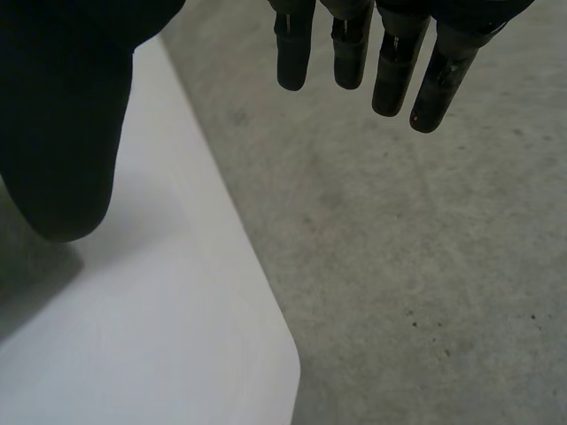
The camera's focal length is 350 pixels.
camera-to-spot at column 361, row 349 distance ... 61.3 centimetres
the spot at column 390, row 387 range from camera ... 61.7 centimetres
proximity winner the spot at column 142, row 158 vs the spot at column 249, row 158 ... the spot at column 142, row 158
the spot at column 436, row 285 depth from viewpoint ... 56.6 centimetres
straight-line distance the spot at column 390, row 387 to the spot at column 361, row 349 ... 8.7 centimetres
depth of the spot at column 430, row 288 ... 56.9 centimetres
